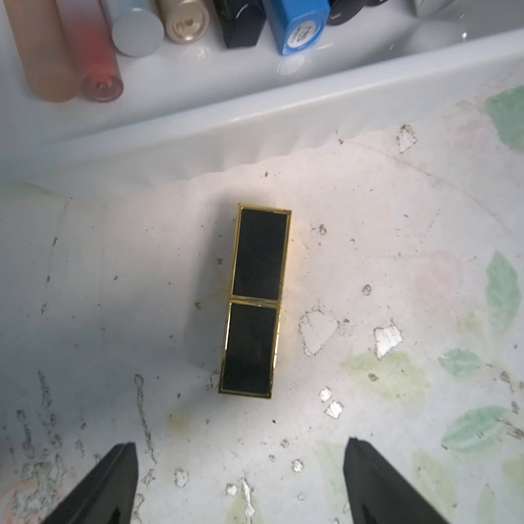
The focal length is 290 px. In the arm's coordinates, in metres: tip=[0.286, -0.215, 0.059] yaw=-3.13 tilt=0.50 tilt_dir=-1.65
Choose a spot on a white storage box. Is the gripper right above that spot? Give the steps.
White storage box: pixel (212, 108)
Going straight down, the gripper lands at: (235, 393)
Error right in the image: about -0.008 m
Error up in the image: about 0.094 m
Image right, in the arm's axes = (cos(yaw), sin(yaw)) = (cos(-3.13), sin(-3.13)) = (-1.000, -0.012)
Image up, in the arm's axes = (-sin(yaw), cos(yaw)) = (0.012, -1.000)
Move = error right * image right + error up * image up = -0.008 * (-1.000, -0.012) + 0.094 * (0.012, -1.000) = (0.009, -0.094) m
Target = tip + move = (0.286, -0.215) + (0.009, -0.094) = (0.295, -0.309) m
Distance to move = sqrt(0.009^2 + (-0.094)^2) = 0.094 m
Lined up (within 0.02 m)? 0.094 >= 0.02, so no
